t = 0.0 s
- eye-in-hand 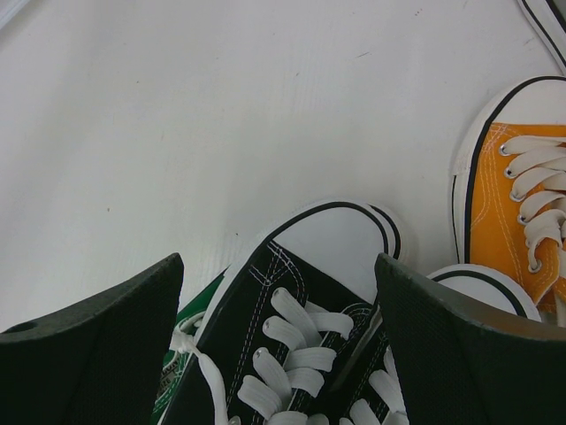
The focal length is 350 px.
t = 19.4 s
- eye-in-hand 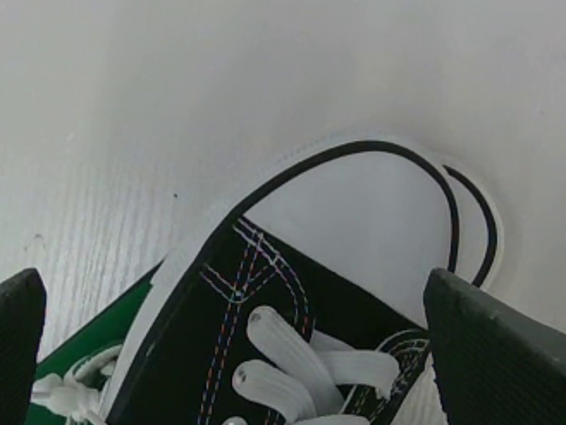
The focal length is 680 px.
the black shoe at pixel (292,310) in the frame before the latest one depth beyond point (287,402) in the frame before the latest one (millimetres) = 25
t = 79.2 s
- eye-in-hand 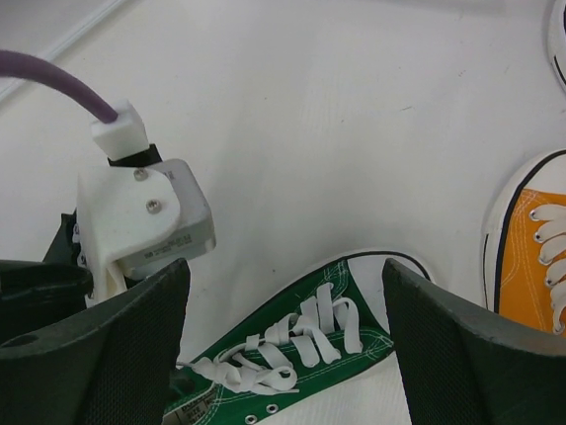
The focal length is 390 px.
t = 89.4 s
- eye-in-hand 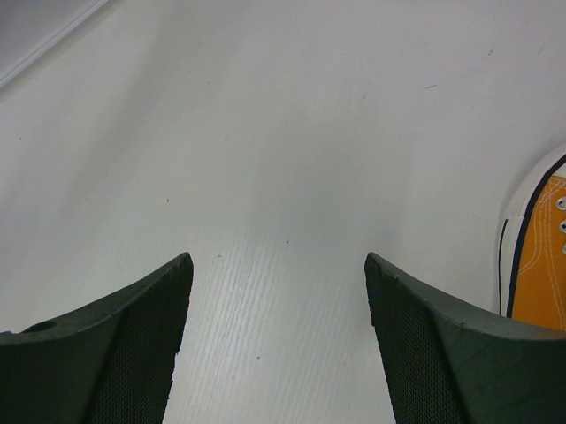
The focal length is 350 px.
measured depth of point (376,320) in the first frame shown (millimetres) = 207
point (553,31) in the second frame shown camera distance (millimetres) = 296
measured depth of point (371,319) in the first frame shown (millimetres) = 199
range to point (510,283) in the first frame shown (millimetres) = 184
